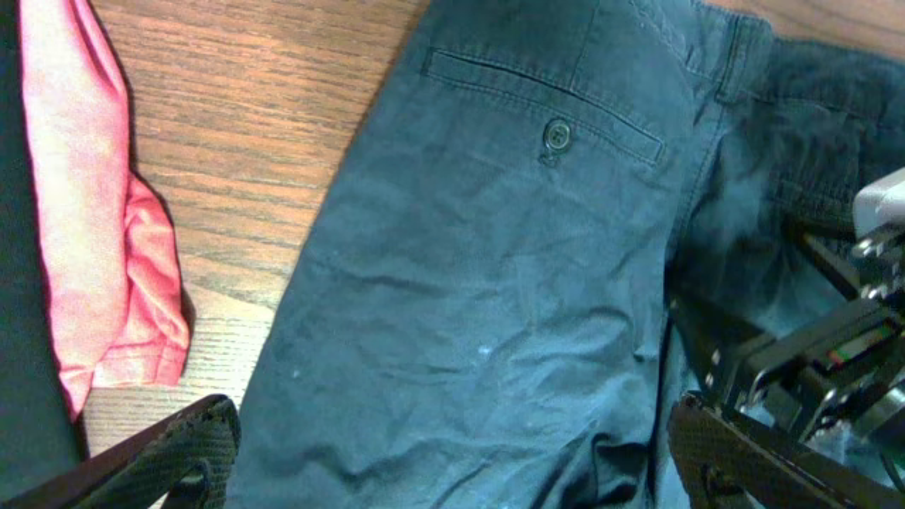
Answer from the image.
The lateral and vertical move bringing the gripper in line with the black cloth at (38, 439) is 19.8 cm left and 10.2 cm down.
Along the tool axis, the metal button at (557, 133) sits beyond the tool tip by 18.6 cm.
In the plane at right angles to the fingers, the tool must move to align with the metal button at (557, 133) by 5.6 cm right and 2.1 cm up.
